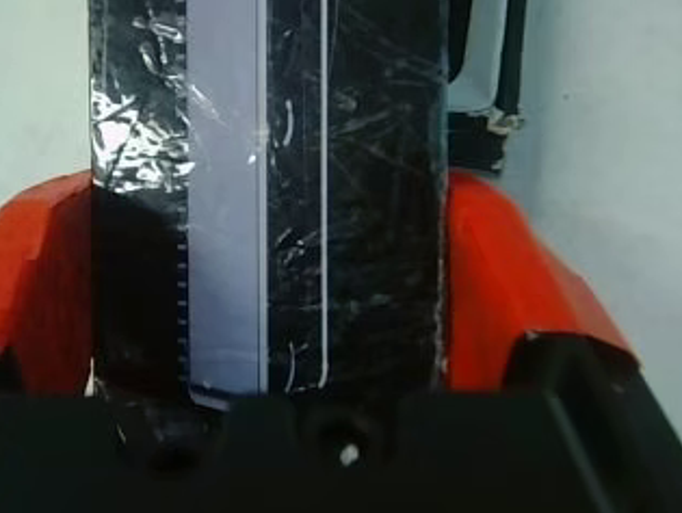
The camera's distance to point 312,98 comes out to 4.1 in.
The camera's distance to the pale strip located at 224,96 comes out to 4.2 in.
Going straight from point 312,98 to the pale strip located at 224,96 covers 0.6 in.
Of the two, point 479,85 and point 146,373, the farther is point 479,85.
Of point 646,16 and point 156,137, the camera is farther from point 646,16.
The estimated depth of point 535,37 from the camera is 5.6 in.
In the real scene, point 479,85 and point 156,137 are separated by 2.7 in, point to point.
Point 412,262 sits 4.1 in from the camera.
